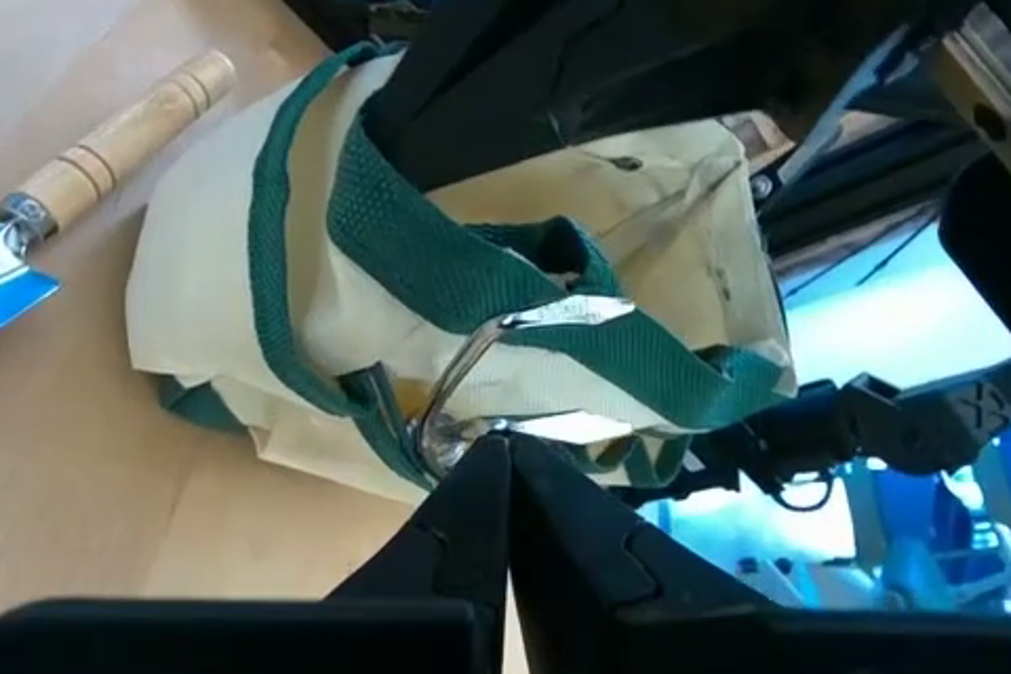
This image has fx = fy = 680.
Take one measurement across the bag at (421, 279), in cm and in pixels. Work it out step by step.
Real size ≈ 19.4 cm
Edges: (148, 217), (791, 364)
Size in the image = √((791 − 148)² + (364 − 217)²) = 660 px
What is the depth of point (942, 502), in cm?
310.3
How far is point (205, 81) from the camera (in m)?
0.236
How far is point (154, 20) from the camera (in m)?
0.256
